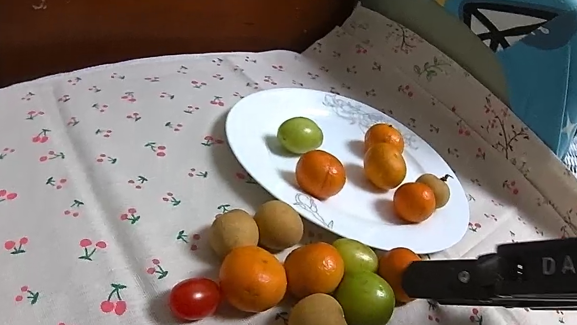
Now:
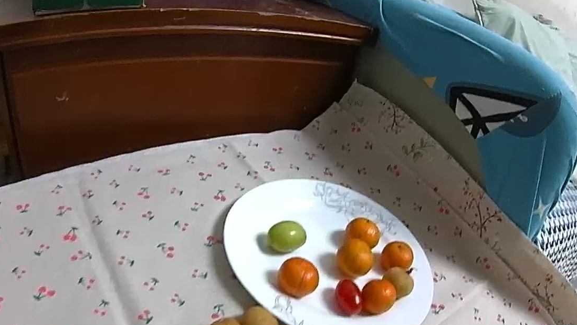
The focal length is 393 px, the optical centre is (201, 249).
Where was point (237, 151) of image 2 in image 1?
[233, 64]
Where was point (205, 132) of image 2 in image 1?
[197, 50]
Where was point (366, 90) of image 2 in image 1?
[370, 13]
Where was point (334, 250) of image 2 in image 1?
[354, 158]
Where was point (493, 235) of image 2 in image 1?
[520, 155]
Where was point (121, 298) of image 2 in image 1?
[99, 198]
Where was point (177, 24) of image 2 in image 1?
out of view
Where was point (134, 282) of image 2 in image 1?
[116, 179]
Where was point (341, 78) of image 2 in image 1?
[342, 4]
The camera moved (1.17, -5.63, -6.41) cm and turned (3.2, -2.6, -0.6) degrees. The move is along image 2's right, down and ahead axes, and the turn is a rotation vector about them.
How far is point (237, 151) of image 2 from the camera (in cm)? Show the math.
Match in image 1: (233, 64)
Lens distortion: too large to triangulate
Depth by eye ≈ 45.7 cm
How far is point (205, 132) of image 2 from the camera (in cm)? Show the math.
Match in image 1: (197, 50)
Lens distortion: too large to triangulate
Depth by eye ≈ 49.0 cm
